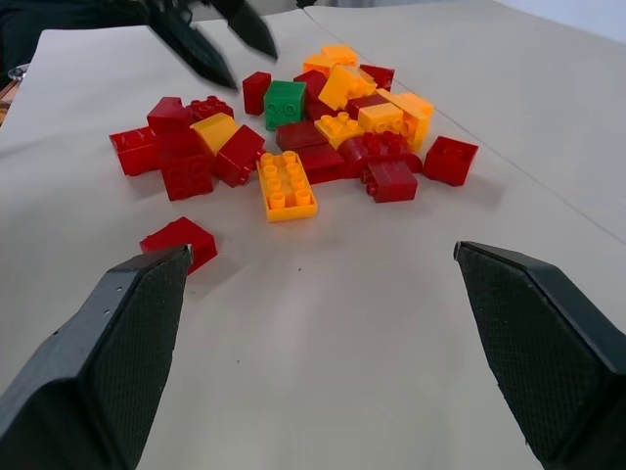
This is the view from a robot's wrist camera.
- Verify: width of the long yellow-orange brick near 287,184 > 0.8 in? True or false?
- True
